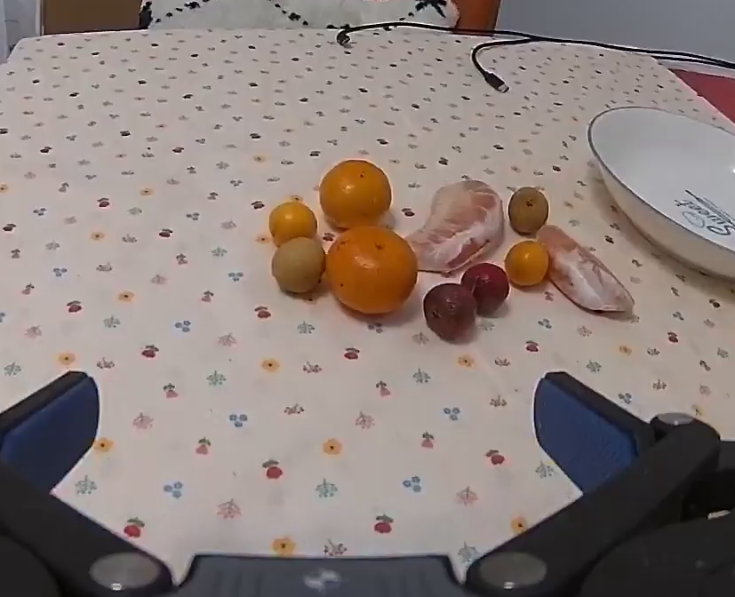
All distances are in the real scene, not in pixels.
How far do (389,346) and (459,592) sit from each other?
9.53 inches

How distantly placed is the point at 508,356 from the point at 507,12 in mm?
1829

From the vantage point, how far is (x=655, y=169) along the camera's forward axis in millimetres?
467

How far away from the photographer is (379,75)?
544 millimetres

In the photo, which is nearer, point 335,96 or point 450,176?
point 450,176

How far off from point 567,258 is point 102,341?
236mm

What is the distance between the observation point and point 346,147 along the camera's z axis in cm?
43.6

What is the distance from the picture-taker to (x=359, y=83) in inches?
20.66

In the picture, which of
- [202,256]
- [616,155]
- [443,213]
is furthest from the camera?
[616,155]

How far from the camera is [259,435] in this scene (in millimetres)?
254

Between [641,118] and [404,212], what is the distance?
0.23 metres

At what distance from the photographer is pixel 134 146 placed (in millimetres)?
402

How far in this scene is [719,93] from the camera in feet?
2.23

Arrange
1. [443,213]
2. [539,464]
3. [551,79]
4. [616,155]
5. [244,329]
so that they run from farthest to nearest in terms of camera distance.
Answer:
1. [551,79]
2. [616,155]
3. [443,213]
4. [244,329]
5. [539,464]

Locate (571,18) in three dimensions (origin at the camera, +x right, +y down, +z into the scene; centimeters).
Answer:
(54.9, -71.9, 156.6)

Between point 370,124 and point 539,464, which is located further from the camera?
point 370,124

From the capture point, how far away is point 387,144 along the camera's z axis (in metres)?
0.45

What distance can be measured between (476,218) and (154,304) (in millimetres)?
177

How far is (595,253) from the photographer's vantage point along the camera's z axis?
38.3cm

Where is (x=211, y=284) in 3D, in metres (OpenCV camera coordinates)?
(-0.075, -0.006, 0.316)

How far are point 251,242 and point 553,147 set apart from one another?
0.856ft

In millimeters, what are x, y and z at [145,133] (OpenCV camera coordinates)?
(-148, -108, 414)

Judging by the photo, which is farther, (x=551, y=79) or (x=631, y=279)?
(x=551, y=79)
